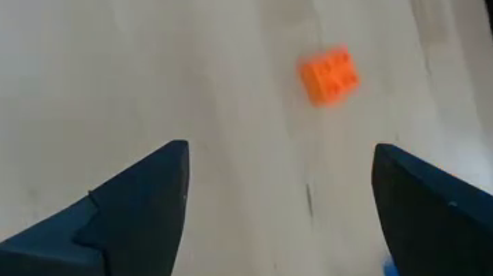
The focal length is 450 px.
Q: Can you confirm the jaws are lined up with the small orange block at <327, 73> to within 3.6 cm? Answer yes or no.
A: No
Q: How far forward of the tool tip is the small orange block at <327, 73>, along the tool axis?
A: 18.9 cm
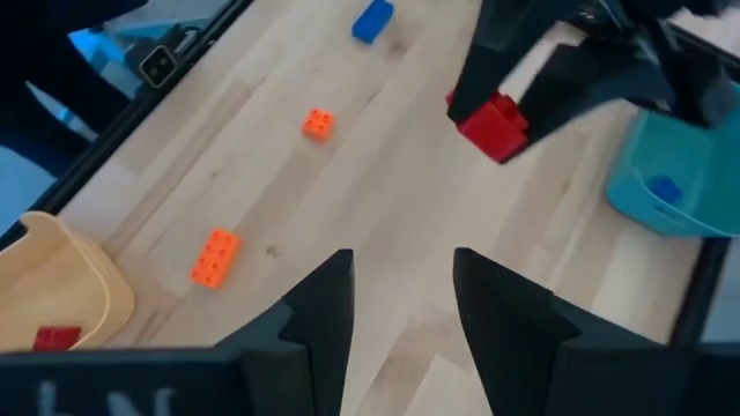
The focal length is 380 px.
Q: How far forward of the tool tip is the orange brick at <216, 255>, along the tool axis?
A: 28.6 cm
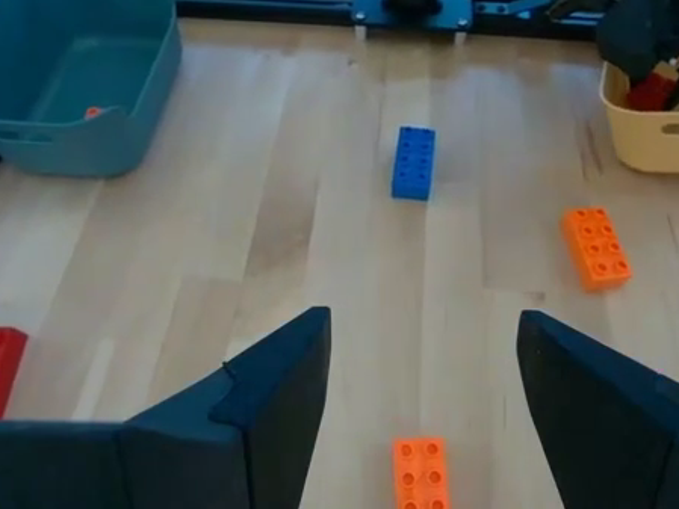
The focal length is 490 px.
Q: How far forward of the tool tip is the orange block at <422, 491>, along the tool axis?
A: 13.0 cm
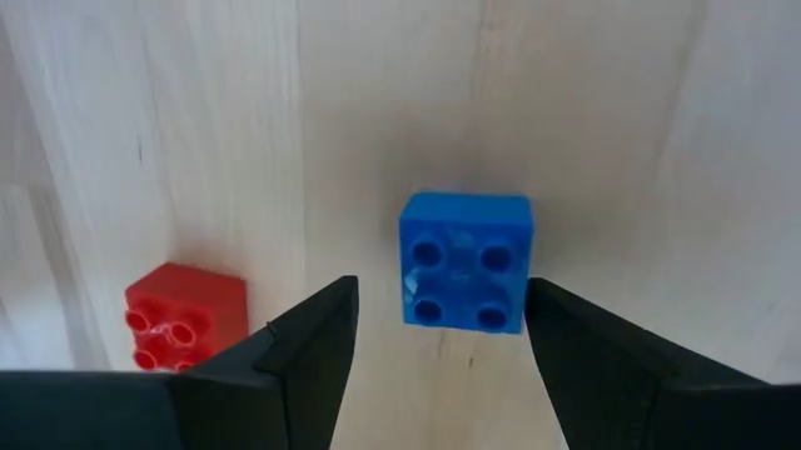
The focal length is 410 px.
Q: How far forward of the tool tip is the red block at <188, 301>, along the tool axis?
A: 1.7 cm
